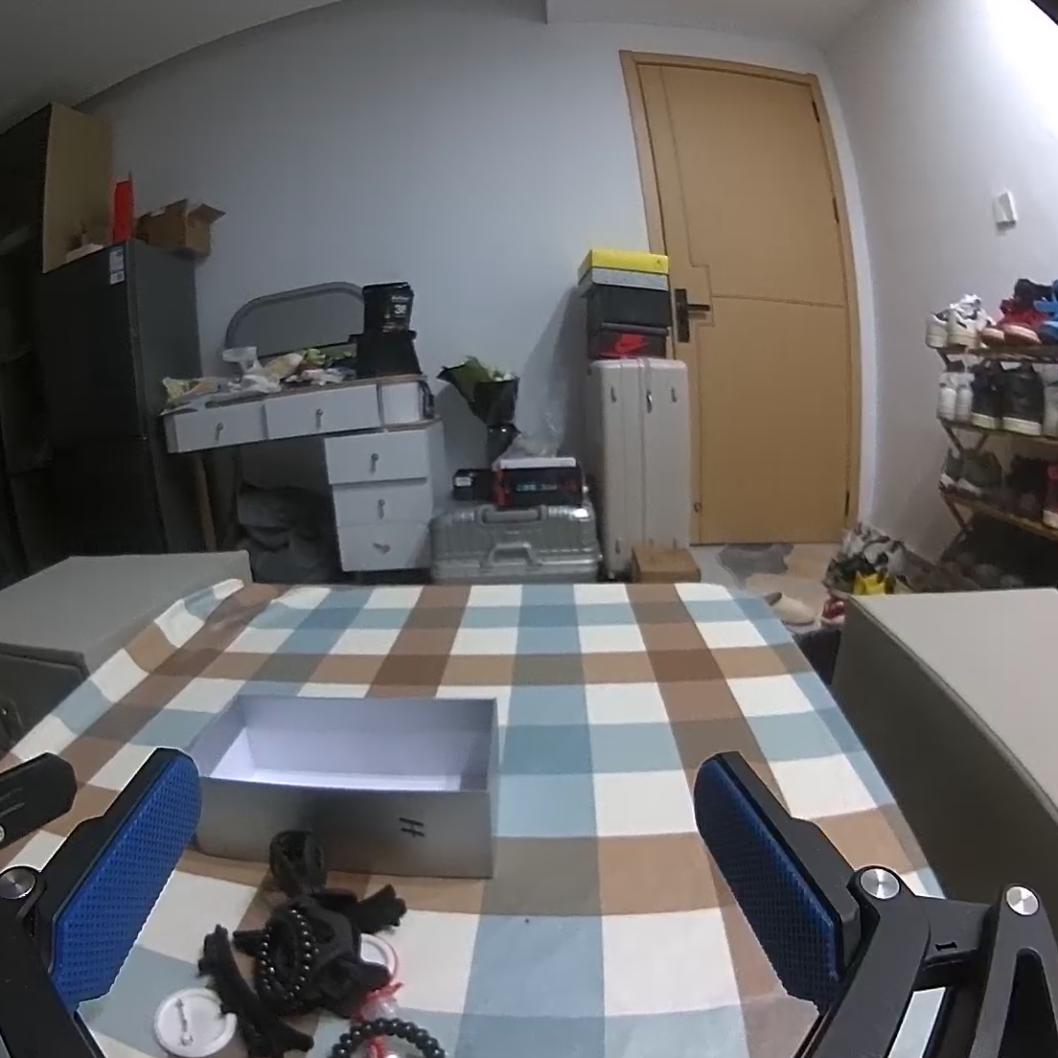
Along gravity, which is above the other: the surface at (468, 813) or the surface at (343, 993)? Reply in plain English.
It's the surface at (468, 813).
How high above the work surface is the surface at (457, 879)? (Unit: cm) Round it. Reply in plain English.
Its height is 0 centimetres.
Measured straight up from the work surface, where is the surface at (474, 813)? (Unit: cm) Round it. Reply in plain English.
It's 5 centimetres up.
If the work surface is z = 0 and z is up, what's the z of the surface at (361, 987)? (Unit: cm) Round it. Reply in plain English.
Its height is 2 centimetres.
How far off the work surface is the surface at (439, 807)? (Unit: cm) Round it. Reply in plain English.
It's 5 centimetres up.
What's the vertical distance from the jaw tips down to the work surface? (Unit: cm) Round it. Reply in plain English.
I'd estimate 18 centimetres.
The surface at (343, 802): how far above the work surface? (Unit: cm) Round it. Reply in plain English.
It's 6 centimetres up.
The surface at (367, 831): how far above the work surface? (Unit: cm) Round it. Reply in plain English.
Its height is 4 centimetres.
